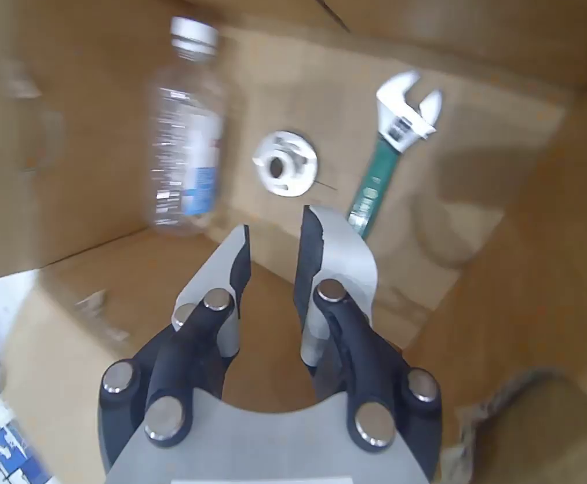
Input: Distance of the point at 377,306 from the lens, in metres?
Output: 0.257 metres.
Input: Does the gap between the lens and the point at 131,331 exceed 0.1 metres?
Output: Yes.
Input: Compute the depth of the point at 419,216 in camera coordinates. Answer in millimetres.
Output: 215 millimetres.
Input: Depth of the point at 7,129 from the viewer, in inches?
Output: 6.1 inches.
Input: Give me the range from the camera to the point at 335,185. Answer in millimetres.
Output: 236 millimetres.
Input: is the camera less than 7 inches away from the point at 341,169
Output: No.
